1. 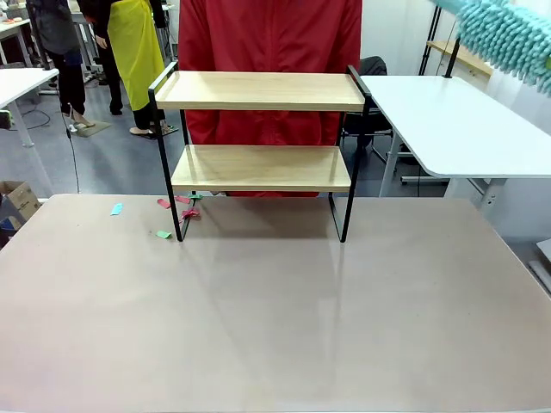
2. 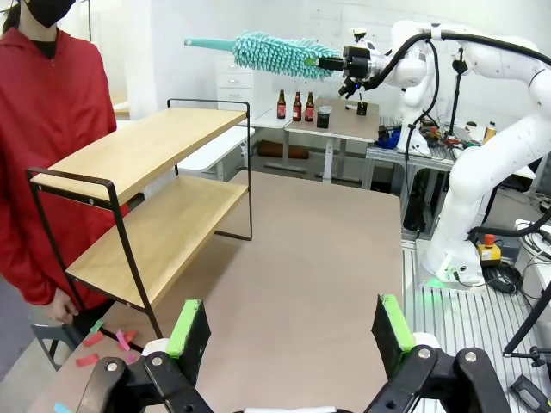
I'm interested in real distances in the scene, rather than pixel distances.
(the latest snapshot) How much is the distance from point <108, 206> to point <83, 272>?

Around 22.7 centimeters.

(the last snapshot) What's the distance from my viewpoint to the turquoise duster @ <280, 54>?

Around 75.2 centimeters.

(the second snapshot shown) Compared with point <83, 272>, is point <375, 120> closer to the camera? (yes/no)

No.

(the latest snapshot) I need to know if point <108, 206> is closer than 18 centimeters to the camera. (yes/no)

No.

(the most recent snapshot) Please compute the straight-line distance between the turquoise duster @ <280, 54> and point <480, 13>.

Around 316.3 centimeters.

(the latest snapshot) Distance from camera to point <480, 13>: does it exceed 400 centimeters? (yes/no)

No.

